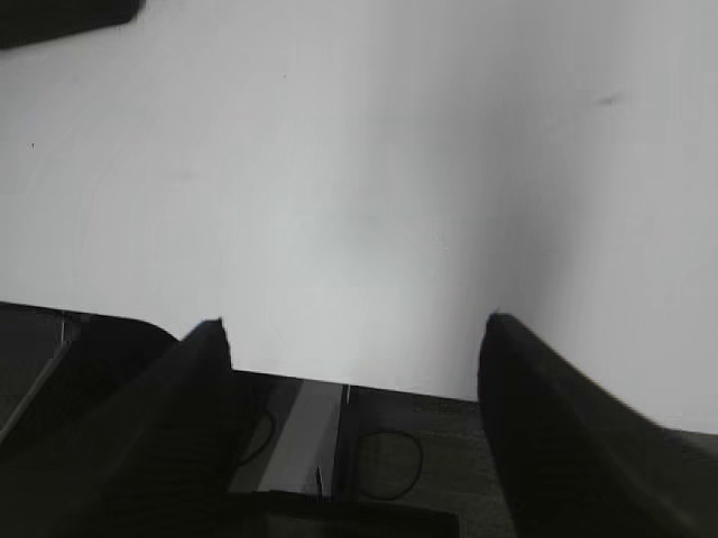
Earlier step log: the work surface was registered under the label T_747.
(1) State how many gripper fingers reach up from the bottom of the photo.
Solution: There are two gripper fingers.
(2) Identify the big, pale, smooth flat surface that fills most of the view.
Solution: It looks like a white tabletop.
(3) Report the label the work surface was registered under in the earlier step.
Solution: The work surface was registered under the label T_747.
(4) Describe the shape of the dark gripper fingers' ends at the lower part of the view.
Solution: They taper upward to narrow, blunt tips.
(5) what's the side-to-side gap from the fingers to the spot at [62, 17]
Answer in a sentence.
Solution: The left/right gap between the gripper fingers and the spot at [62, 17] measures 155 mm to the left.
